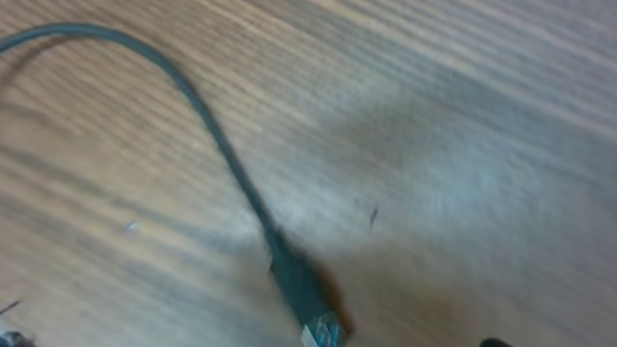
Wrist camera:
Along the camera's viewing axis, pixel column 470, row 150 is 17.6 centimeters out.
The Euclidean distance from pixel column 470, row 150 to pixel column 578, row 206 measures 3.9 centimeters.
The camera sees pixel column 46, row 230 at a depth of 19.6 centimeters.
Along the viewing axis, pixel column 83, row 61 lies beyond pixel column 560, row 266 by 2.7 centimeters.
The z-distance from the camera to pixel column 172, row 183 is 18.9 centimeters.
